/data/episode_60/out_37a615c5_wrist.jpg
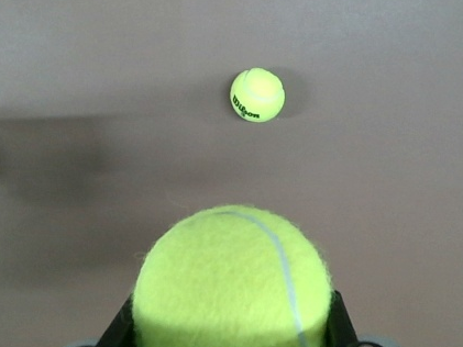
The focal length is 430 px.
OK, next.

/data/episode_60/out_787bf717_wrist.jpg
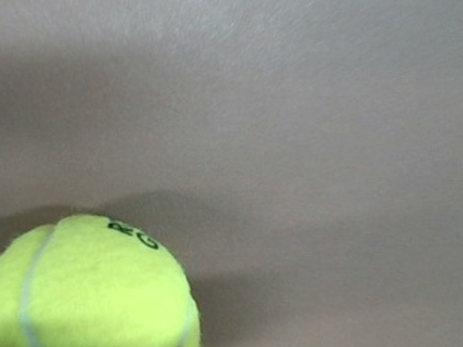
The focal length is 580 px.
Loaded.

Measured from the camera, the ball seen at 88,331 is 142 millimetres away.
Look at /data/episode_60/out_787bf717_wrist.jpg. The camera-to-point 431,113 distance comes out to 215 millimetres.
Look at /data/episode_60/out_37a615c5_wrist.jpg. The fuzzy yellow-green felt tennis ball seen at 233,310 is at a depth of 112 millimetres.
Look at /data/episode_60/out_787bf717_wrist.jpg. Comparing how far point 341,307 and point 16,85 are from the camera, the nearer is point 16,85.
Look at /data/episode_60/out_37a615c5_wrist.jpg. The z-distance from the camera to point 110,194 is 631 millimetres.
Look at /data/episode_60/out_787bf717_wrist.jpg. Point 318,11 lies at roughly 198 millimetres from the camera.
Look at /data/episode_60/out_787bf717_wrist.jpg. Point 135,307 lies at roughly 150 millimetres from the camera.
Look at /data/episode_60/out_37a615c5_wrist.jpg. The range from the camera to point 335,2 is 521 millimetres.
